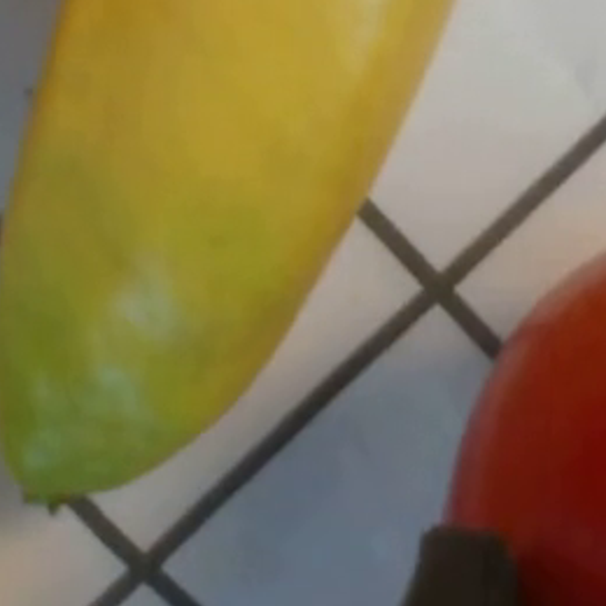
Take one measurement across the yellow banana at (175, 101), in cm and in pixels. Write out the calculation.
True size ≈ 3.3 cm
Edges: (50, 62), (377, 164)
Apparent size = √((377 − 50)² + (164 − 62)²) = 343 px
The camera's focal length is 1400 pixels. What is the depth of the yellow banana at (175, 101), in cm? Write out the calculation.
Distance = focal length × true size ÷ apparent size = 1400 × 3.3 ÷ 343 = 13.5 cm
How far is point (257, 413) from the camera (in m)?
0.17
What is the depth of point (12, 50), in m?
0.16
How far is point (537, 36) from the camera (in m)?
0.16
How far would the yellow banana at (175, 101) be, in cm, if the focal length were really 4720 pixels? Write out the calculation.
Distance = focal length × true size ÷ apparent size = 4720 × 3.3 ÷ 343 = 45.4 cm
